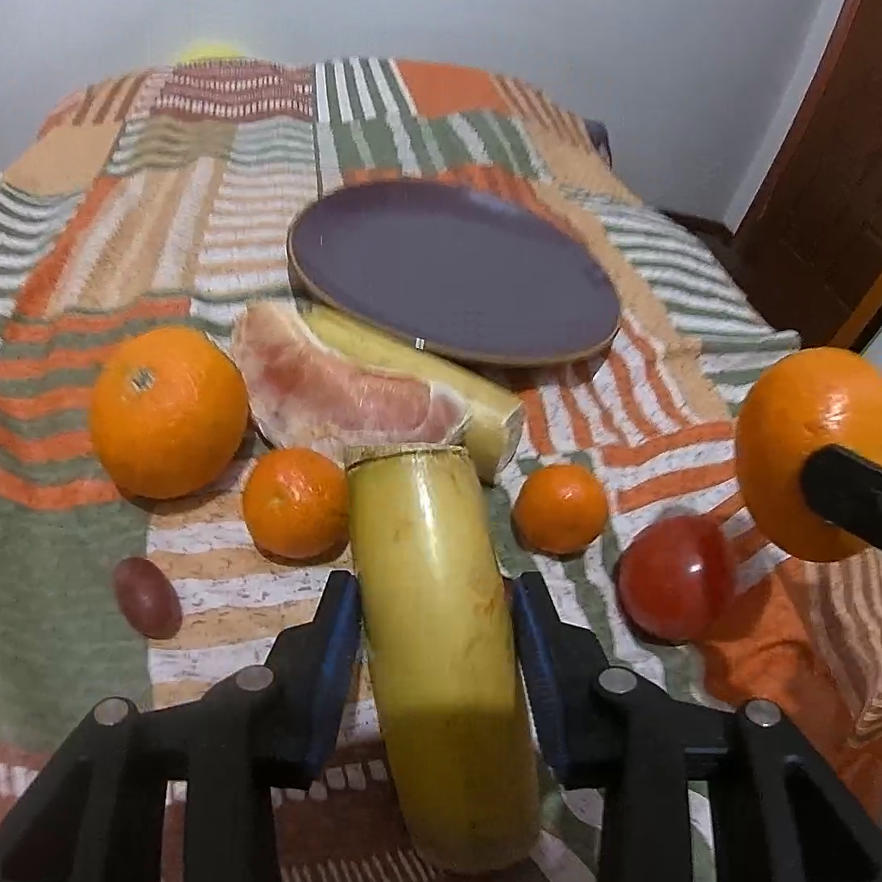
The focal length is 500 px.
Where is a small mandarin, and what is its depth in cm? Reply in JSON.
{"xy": [295, 502], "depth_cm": 14.9}
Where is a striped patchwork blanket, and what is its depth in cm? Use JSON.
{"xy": [36, 262], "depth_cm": 20.9}
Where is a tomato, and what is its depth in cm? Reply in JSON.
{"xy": [675, 577], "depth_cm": 15.6}
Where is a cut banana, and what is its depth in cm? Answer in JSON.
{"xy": [438, 650], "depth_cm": 10.1}
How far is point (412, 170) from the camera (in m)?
0.365
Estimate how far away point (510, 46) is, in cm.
102.0
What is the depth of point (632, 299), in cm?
30.2
